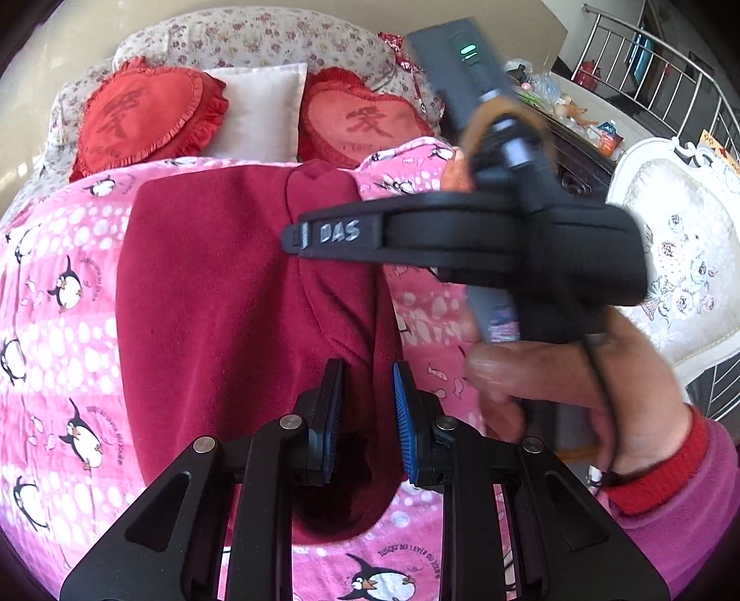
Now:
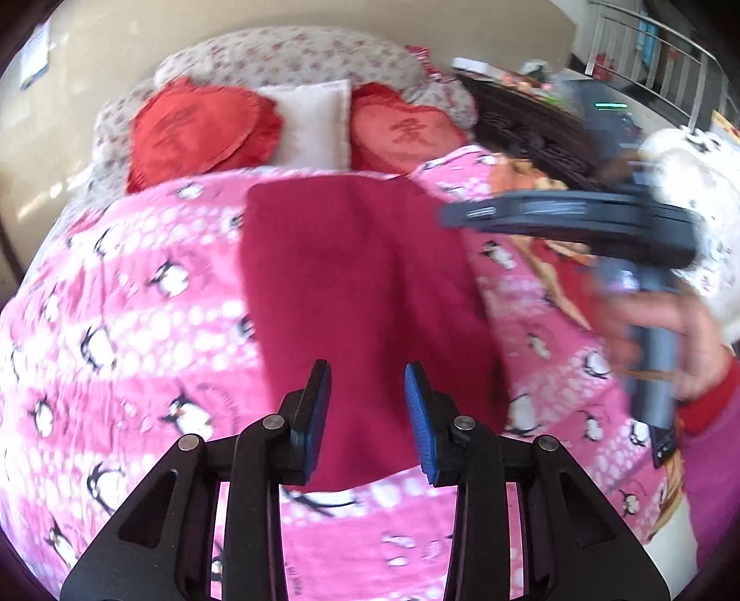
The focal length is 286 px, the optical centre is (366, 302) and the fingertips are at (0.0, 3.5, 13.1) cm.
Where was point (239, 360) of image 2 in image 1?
[121, 384]
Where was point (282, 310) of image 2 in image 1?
[142, 332]
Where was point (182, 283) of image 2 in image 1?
[77, 295]
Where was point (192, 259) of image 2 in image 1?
[88, 267]
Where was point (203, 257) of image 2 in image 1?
[97, 265]
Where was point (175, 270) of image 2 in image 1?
[73, 279]
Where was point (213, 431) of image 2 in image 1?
[102, 457]
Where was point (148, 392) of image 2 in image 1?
[50, 409]
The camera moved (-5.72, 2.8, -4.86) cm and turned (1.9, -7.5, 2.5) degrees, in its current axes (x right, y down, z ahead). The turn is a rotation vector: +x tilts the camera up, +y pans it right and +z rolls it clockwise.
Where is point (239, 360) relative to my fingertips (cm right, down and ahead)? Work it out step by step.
Same point in image 1: (121, 384)
Lens distortion: too large to triangulate
Depth by eye ≈ 22.4 cm
Right of the camera ≈ -10.8 cm
Down from the camera ≈ 4.9 cm
Offset = (right, down, depth) - fingertips = (-10.8, 4.9, 22.4) - (0.0, 3.5, 13.1) = (-10.8, 1.4, 9.3) cm
Would the fingertips close on that exact spot? no
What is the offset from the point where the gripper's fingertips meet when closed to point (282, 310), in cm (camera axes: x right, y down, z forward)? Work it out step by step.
Same point in image 1: (142, 332)
Lens distortion: too large to triangulate
Depth by eye ≈ 19.0 cm
Right of the camera = (x - centre x) · depth / focal length = (282 - 366) · 19.0 / 286 = -5.6 cm
Down from the camera = (y - centre y) · depth / focal length = (310 - 302) · 19.0 / 286 = 0.5 cm
Offset = (right, down, depth) - fingertips = (-5.6, 0.5, 19.0) - (0.0, 3.5, 13.1) = (-5.6, -3.0, 5.9) cm
Would the fingertips close on that exact spot? no
